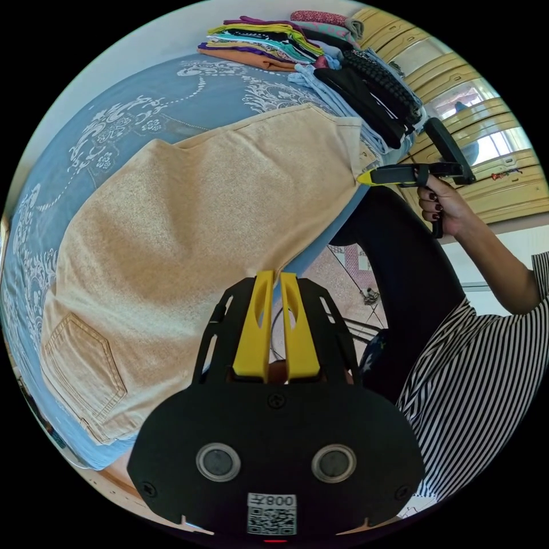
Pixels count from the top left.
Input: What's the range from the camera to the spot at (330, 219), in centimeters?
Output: 30.7 cm
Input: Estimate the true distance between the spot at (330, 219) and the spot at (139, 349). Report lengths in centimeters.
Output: 40.8 cm
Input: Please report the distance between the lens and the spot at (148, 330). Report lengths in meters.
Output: 0.178 m
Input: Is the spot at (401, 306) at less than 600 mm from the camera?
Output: Yes
